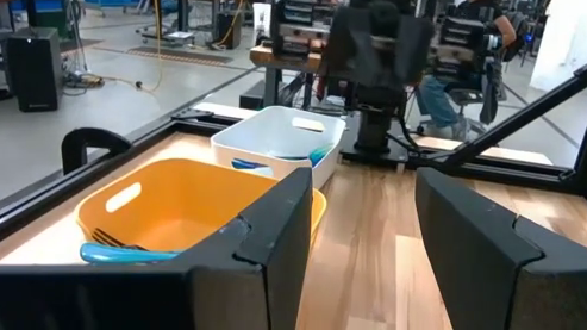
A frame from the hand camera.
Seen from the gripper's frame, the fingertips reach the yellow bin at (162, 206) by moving 20 centimetres left, 19 centimetres down and 28 centimetres forward.
